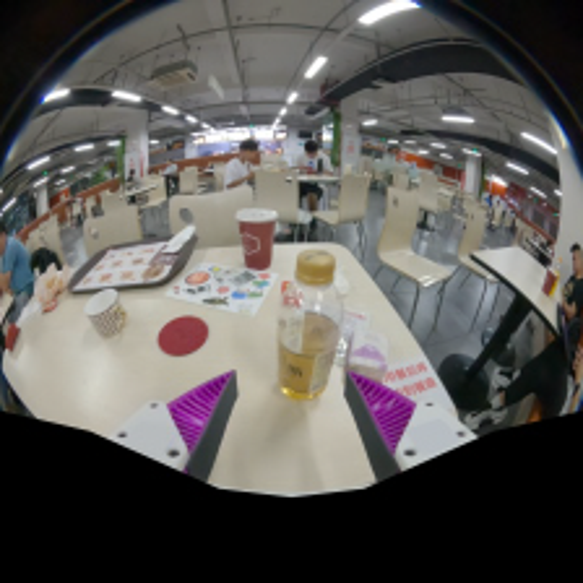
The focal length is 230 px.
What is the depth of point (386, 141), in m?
6.370
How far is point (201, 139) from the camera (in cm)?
613.8
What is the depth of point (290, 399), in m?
0.253
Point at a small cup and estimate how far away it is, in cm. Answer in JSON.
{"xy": [105, 311], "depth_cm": 28.3}
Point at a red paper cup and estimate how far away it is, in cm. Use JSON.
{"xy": [256, 225], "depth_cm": 44.7}
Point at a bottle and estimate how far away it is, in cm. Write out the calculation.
Location: (311, 313)
Edge pixels: (279, 325), (339, 325)
Apparent size = 339 - 279 = 60 px
Actual size ~ 5.0 cm
Depth = focal length * actual size / apparent size = 230 * 5.0 / 60 = 19.2 cm
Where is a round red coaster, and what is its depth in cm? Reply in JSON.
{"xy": [180, 337], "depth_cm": 33.1}
